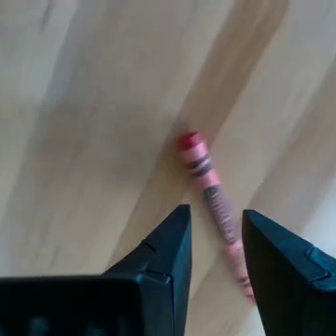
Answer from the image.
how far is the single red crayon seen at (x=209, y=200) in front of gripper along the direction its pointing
1.8 centimetres.
